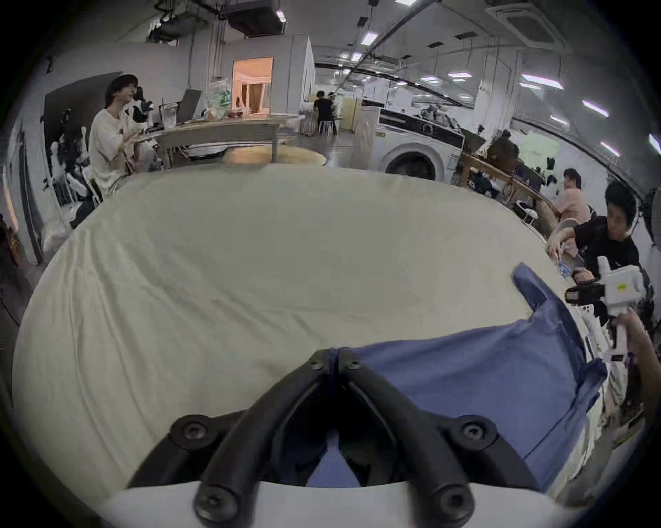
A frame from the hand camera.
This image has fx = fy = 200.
The distance between the lens and the spot at pixel 222,150 is 2.609 metres.
In camera coordinates, the spot at pixel 237,300 has a depth of 0.219 metres.
Going straight from the spot at pixel 311,103 to the spot at pixel 310,115 covers 0.587 metres.
